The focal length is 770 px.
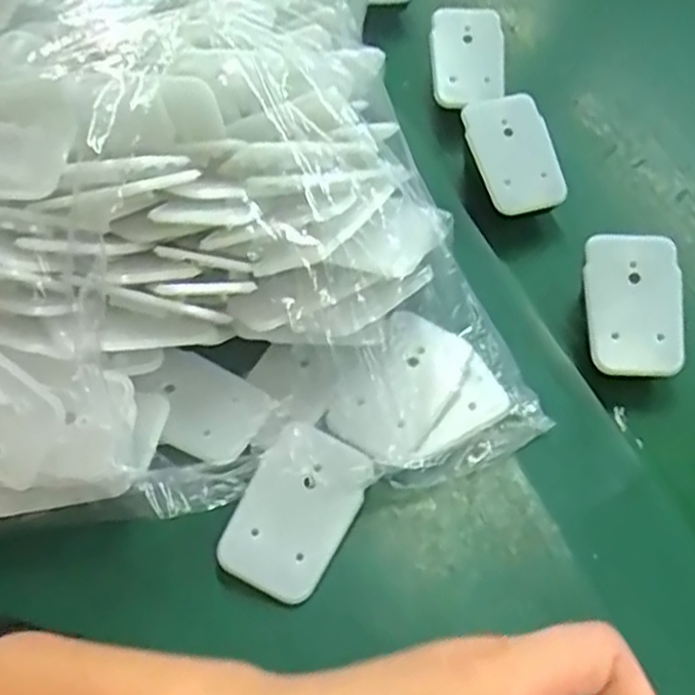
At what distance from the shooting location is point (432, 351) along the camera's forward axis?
34.9cm

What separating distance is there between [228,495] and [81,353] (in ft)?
0.267

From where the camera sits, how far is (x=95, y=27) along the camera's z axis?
12.80 inches

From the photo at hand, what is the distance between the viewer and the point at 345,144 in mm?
331

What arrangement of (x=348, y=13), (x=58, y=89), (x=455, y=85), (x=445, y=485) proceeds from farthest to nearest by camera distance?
(x=455, y=85), (x=348, y=13), (x=445, y=485), (x=58, y=89)

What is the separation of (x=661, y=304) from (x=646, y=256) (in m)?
0.024

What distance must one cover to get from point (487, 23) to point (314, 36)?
0.455 feet

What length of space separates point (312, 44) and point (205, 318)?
0.463 feet

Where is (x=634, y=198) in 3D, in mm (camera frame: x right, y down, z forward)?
(163, -85, 438)

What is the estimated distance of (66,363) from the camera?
0.299 m

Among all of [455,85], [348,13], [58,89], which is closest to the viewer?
[58,89]

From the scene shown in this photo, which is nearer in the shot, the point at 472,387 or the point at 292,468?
the point at 292,468

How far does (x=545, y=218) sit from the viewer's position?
420mm

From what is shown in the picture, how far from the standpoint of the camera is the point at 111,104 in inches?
11.35

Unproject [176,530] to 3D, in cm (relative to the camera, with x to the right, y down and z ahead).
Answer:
(-6.8, 7.3, 30.8)

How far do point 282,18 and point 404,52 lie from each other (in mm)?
148

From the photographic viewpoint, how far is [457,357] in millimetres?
349

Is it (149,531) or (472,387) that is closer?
(149,531)

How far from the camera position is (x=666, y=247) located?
0.359 metres

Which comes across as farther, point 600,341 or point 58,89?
point 600,341

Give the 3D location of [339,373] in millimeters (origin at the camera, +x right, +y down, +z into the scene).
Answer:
(-3, 12, 341)

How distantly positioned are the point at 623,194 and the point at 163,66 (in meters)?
0.269

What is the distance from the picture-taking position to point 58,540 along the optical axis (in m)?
0.309
